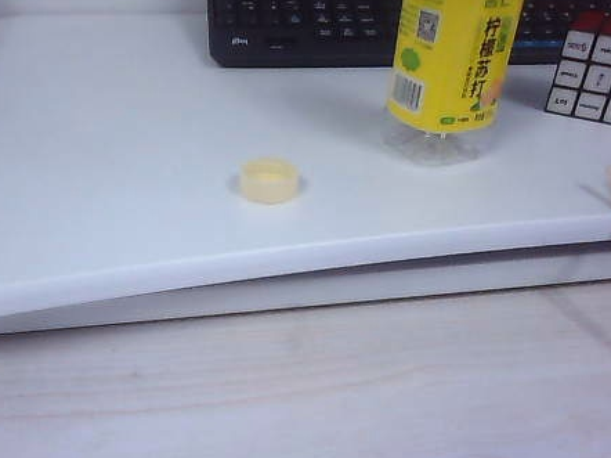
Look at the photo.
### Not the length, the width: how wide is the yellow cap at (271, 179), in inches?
Somewhere near 1.3 inches.

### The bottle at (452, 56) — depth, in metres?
Somewhere near 0.337 metres.

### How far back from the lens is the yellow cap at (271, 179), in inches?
It's about 13.2 inches away.

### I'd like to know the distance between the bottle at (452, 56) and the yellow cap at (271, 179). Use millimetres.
118 millimetres or so.

